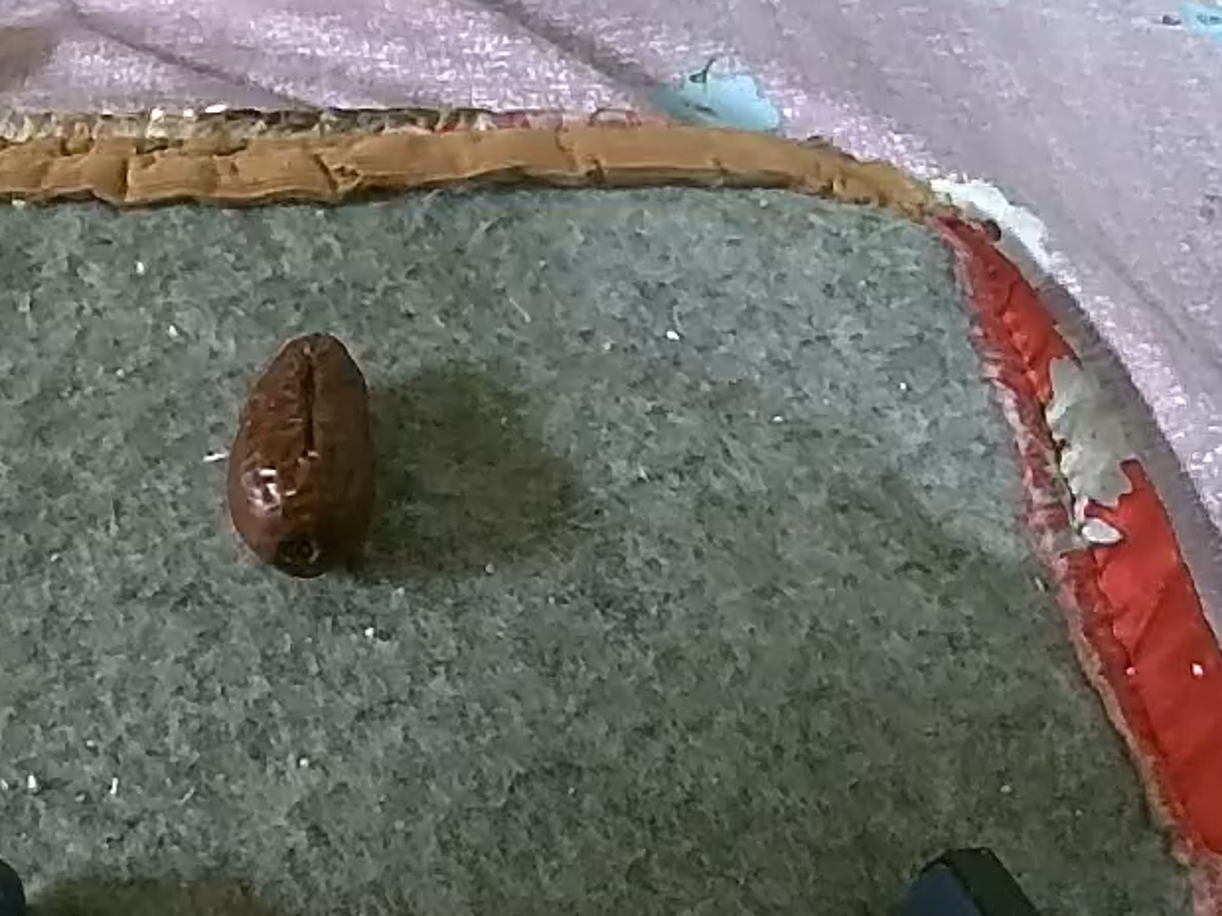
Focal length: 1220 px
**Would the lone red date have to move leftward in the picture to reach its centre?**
No.

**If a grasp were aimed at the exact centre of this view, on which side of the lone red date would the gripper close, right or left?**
Right.

